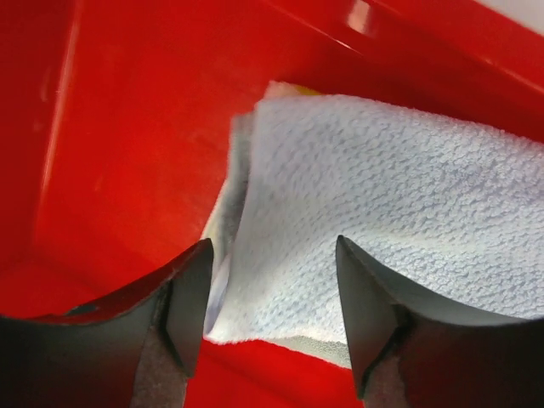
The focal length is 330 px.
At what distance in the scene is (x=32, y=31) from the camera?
0.179m

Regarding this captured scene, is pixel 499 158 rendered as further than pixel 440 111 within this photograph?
No

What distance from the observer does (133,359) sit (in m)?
0.065

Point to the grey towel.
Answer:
[399,204]

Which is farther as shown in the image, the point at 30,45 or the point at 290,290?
the point at 30,45

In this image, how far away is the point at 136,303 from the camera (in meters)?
0.079

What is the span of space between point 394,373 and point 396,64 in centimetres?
15.0

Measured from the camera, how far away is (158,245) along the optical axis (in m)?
0.241

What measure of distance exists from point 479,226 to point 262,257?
0.327ft

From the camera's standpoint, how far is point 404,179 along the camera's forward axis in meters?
0.146

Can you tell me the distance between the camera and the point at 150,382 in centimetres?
7.5

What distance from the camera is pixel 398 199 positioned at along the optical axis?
0.147 m

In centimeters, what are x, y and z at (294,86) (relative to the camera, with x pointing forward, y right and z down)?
(17.9, 0.9, -6.4)

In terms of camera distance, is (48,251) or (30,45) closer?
(30,45)

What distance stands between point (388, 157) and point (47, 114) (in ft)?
0.700

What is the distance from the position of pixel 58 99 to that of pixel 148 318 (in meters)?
0.203

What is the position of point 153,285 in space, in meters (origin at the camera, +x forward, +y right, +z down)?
(0.092, -0.034, 0.022)

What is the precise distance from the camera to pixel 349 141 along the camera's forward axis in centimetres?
14.5
